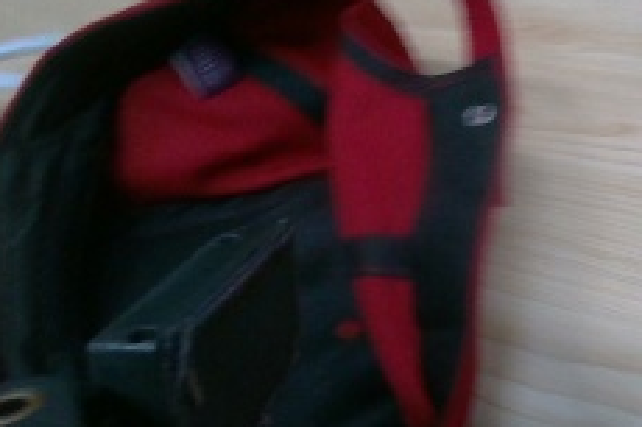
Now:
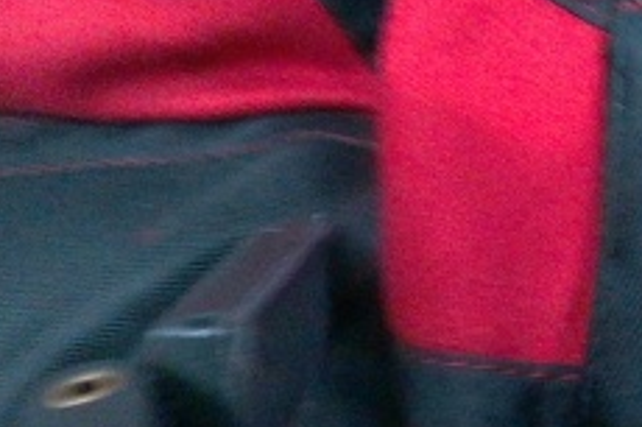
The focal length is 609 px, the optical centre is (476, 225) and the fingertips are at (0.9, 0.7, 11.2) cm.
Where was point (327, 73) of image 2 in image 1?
[315, 157]
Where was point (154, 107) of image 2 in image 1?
[236, 185]
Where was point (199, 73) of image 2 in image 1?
[256, 166]
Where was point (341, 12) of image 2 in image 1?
[314, 120]
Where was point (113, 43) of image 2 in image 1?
[214, 156]
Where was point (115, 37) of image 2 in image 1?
[215, 154]
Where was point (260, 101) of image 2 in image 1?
[286, 175]
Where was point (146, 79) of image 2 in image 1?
[232, 172]
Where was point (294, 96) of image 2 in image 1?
[301, 170]
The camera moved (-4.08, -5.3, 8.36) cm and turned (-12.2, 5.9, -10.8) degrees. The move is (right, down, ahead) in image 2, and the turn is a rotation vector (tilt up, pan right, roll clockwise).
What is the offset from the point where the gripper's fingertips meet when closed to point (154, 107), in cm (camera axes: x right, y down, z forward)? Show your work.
Same point in image 1: (236, 185)
Lens distortion: small
Without the rotation = (236, 185) rotated by (12.2, -5.9, 10.8) degrees = (173, -10)
Parallax in y = -10 − 107 = -117 px
Pixels from centre = -10 − 225 = -235 px
Depth = (focal length × move down − pixels from centre × move ahead) / parallax = (609 × (-5.3) − (-235) × 8.36) / (-117) = (-3227.7 − (-1964.6)) / (-117) = -1263.1 / (-117) = 10.8 cm
Right of the camera = (x − centre x) × depth / focal length = (154 − 476) × 10.8 / 609 = -5.7 cm
Down from the camera = (y − centre y) × depth / focal length = (107 − 225) × 10.8 / 609 = -2.1 cm
Offset = (right, down, depth) − fingertips = (-5.7, -2.1, 10.8) − (0.9, 0.7, 11.2) = (-6.6, -2.8, -0.4) cm
If I closed now, would that point be between the fingertips? no
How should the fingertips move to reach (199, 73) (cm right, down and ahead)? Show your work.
Same point in image 1: (256, 166)
Lens distortion: small
Without the rotation = (256, 166) rotated by (12.2, -5.9, 10.8) degrees = (198, -27)
Parallax in y = -27 − 73 = -100 px
Pixels from centre = -27 − 225 = -252 px
Depth = (focal length × move down − pixels from centre × move ahead) / parallax = (609 × (-5.3) − (-252) × 8.36) / (-100) = (-3227.7 − (-2106.72)) / (-100) = -1120.98 / (-100) = 11.2 cm
Right of the camera = (x − centre x) × depth / focal length = (199 − 476) × 11.2 / 609 = -5.1 cm
Down from the camera = (y − centre y) × depth / focal length = (73 − 225) × 11.2 / 609 = -2.8 cm
Offset = (right, down, depth) − fingertips = (-5.1, -2.8, 11.2) − (0.9, 0.7, 11.2) = (-6.0, -3.5, 0.0) cm
If I closed now, would that point be between the fingertips? no
